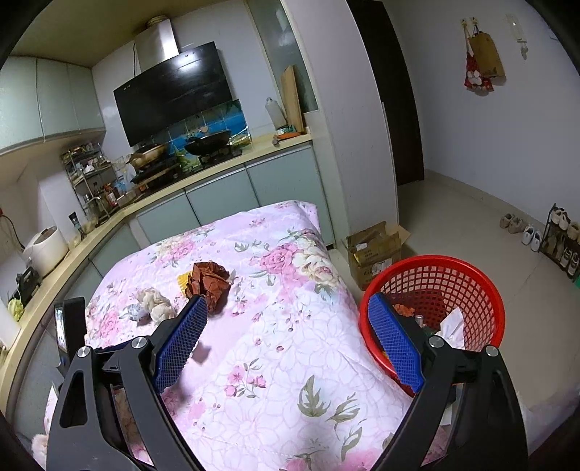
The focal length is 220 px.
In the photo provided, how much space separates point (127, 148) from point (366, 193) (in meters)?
1.745

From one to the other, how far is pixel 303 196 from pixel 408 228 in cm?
80.7

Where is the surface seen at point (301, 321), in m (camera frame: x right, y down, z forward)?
(0.016, 0.101, 0.258)

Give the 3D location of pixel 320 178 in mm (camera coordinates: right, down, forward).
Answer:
(190, -341, 1247)

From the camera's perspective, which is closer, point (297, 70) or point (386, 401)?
point (386, 401)

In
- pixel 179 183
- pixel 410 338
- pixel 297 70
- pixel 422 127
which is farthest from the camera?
pixel 422 127

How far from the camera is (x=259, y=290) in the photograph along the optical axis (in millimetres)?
329

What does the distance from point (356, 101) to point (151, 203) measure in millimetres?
1191

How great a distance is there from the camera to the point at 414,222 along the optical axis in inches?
57.91

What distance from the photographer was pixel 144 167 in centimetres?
117.9

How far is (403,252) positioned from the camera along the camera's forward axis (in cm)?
125.9

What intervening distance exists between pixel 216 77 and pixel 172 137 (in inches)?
22.31

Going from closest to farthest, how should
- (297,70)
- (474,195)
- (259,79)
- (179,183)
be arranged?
(297,70) → (179,183) → (259,79) → (474,195)

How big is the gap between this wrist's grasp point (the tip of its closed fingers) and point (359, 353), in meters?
0.131

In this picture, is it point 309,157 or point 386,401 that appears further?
point 309,157

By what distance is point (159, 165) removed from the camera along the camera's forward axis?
1.148 metres

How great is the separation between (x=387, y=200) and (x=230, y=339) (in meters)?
1.073

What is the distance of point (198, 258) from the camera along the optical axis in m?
0.469

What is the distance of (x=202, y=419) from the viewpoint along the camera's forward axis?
167 mm

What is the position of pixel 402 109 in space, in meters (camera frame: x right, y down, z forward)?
(1.103, -1.238, 1.690)

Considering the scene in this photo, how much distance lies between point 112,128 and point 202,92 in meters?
0.822

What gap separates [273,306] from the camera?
29.2cm

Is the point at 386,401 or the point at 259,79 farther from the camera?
the point at 259,79

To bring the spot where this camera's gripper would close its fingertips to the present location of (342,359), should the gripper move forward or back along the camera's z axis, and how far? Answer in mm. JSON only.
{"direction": "forward", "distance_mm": 69}

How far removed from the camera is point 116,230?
0.971m

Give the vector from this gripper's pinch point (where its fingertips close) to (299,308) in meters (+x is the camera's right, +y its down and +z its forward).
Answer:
(0.014, 0.053, 0.146)

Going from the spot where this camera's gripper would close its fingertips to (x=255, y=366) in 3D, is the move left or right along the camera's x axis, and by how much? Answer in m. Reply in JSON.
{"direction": "left", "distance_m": 0.038}
